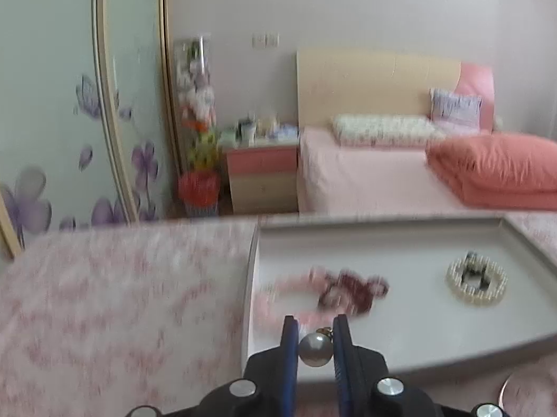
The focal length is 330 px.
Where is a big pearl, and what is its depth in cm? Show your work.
Location: (315, 349)
Edge pixels: (315, 331), (315, 367)
Apparent span = 367 − 331 = 36 px
Real span ≈ 1.4 cm
Depth = focal length × real span / apparent span = 330 × 1.4 / 36 = 12.8 cm
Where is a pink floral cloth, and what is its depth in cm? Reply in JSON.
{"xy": [98, 325], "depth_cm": 26.7}
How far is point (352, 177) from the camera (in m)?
1.413
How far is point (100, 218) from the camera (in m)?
1.193
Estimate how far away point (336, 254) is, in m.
0.367
